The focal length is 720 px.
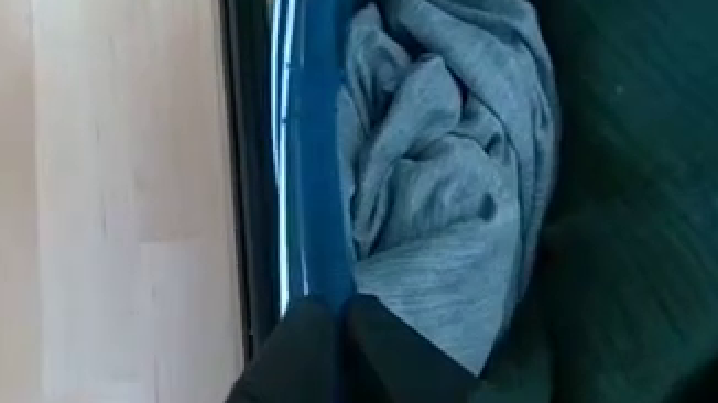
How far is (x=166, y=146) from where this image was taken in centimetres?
36.0

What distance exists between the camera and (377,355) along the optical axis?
8.2 cm

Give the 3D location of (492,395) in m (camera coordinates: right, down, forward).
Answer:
(0.013, 0.020, 0.074)

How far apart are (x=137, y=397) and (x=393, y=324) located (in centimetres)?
27.3

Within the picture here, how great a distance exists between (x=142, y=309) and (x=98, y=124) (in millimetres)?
95

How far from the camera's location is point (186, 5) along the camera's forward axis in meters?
0.380

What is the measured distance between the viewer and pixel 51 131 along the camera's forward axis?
1.081 ft

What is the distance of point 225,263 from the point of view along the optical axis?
36.6 cm

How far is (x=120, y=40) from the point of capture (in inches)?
14.02

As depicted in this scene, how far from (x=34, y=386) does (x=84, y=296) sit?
4.7 cm

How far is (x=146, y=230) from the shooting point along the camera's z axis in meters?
0.347

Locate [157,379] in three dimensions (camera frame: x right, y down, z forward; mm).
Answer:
(-99, 87, 336)

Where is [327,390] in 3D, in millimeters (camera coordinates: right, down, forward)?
(-3, 19, 73)

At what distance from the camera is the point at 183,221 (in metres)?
0.358

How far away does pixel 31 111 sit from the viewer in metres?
0.326
